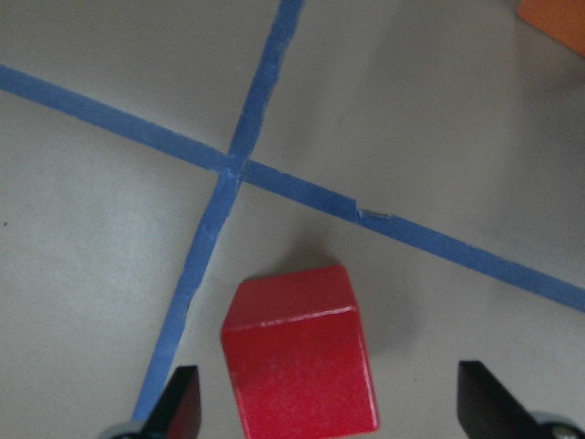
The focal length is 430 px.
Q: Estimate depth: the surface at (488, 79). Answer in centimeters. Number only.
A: 17.3
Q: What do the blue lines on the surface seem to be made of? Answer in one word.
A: Tape
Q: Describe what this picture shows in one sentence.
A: A red block sits on a pale surface marked with crossing blue lines, with dark gripper tips at the bottom edge and part of an orange object in the top right corner.
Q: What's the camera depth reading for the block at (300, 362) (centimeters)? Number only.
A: 14.6
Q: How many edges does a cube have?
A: A cube has twelve edges.
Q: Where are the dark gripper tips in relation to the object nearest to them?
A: They are on either side of the red block.
